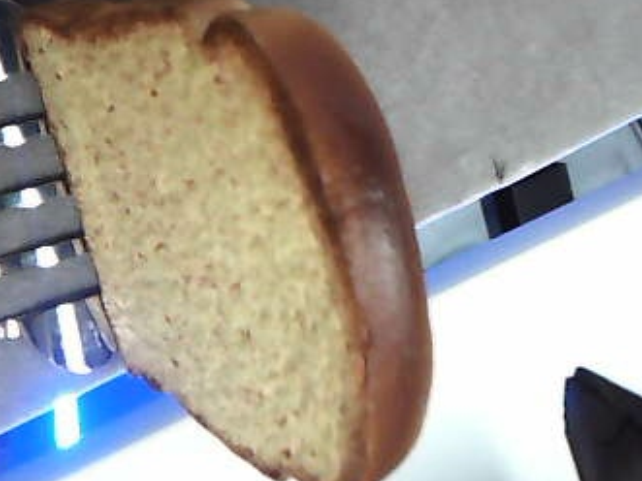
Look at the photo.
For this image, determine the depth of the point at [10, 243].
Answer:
262mm
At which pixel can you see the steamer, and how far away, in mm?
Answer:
I can't see the steamer here.
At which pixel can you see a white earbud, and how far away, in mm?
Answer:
I can't spot any white earbud.
